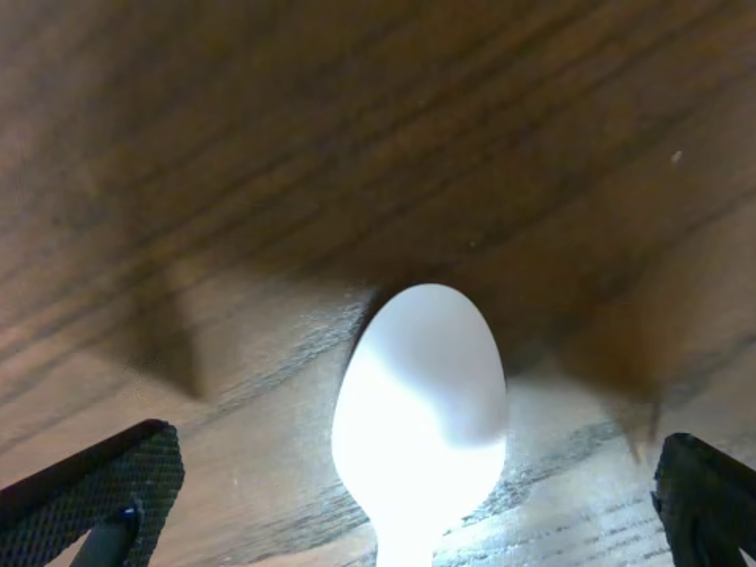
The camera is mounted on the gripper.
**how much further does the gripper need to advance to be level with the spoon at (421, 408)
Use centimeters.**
0.7cm

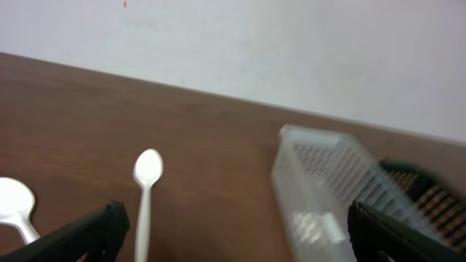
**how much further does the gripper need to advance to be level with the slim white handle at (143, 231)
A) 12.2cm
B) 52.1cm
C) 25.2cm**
A

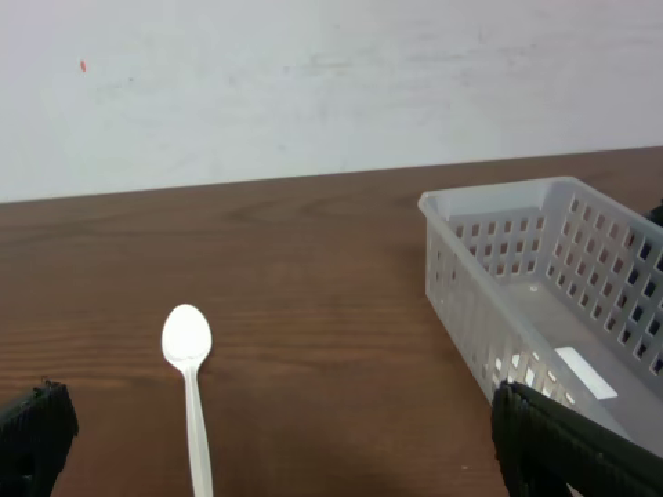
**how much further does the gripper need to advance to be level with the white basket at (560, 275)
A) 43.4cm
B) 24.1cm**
B

